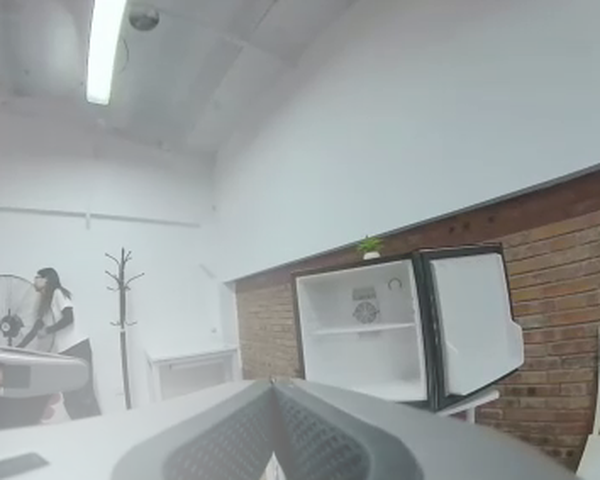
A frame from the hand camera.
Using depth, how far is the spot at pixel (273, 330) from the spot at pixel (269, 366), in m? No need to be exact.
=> 0.4 metres
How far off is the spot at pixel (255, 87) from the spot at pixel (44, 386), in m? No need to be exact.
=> 2.6 metres
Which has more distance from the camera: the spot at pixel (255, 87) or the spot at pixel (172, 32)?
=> The spot at pixel (255, 87)
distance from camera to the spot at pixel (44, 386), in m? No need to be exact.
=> 0.1 metres
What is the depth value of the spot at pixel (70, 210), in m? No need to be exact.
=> 1.9 metres
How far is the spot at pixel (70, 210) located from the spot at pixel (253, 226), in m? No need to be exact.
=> 1.8 metres
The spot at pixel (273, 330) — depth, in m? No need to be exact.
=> 2.2 metres
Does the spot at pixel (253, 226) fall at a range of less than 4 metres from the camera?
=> Yes
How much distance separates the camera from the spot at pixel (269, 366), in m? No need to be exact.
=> 2.2 metres
